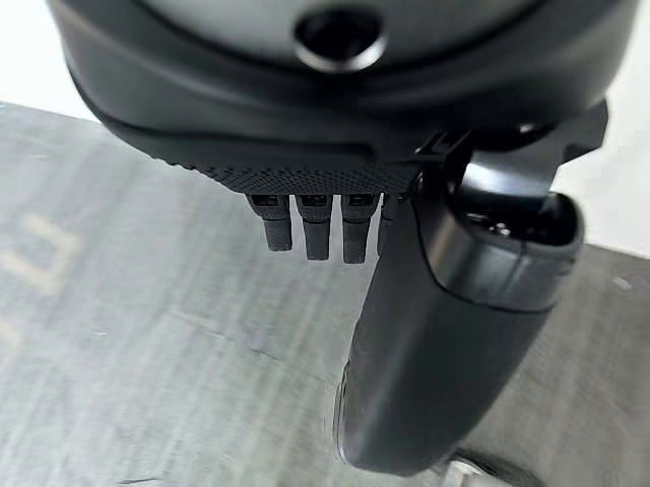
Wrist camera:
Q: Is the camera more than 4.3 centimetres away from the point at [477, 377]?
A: Yes
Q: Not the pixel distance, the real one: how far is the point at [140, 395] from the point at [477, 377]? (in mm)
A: 709
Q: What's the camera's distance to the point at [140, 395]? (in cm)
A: 59.2
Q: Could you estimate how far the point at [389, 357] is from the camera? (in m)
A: 0.074
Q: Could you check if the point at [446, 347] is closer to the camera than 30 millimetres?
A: No
